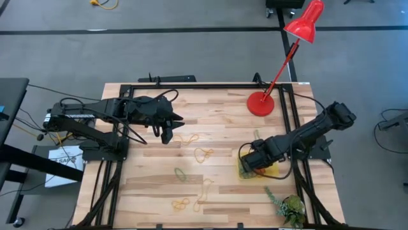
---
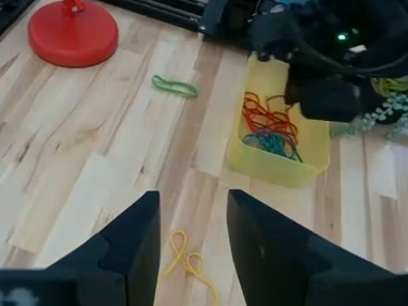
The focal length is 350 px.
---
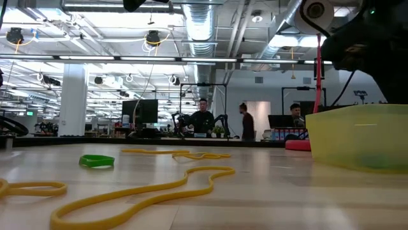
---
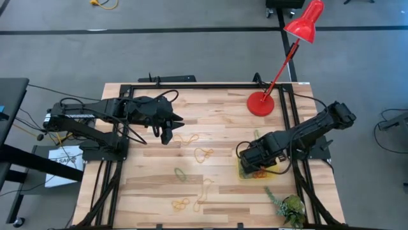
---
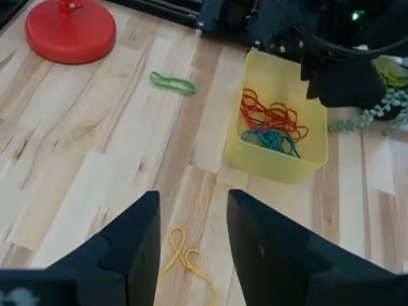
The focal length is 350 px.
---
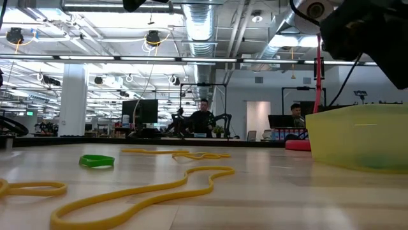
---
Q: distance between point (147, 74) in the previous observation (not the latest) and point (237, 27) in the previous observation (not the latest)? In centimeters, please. Around 20.3 centimeters
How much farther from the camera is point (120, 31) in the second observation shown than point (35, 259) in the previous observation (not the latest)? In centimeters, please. 24.7 centimeters
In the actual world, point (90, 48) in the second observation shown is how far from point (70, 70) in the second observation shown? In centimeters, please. Around 4.6 centimeters
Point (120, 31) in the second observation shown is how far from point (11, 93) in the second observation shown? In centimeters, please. Around 23.0 centimeters
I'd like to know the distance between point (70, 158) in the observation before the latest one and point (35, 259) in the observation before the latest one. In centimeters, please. Around 13.5 centimeters
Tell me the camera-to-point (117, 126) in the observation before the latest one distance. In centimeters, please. Around 49.0 centimeters
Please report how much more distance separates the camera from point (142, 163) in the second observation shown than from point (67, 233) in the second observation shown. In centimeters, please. Around 7.9 centimeters
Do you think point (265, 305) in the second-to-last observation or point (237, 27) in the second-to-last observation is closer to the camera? Point (265, 305) in the second-to-last observation
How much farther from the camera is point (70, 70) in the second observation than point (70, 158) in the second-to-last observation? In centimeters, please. 8.8 centimeters
